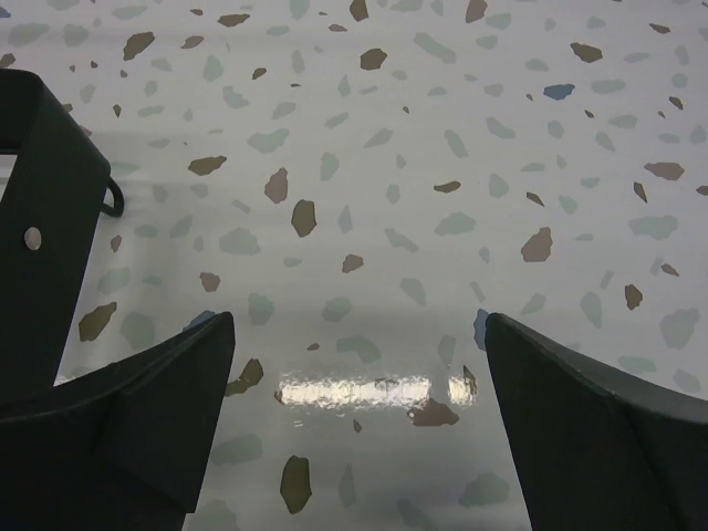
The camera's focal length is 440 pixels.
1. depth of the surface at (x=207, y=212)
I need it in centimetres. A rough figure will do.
It's about 22 centimetres away.
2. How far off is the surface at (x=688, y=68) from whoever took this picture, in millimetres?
261 millimetres.
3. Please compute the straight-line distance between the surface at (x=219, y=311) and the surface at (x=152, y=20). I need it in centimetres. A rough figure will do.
Just about 20 centimetres.
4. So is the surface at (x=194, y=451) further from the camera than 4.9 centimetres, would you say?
yes
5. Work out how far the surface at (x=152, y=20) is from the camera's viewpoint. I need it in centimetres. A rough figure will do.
26 centimetres.
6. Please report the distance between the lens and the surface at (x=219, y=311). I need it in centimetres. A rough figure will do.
It's about 20 centimetres away.
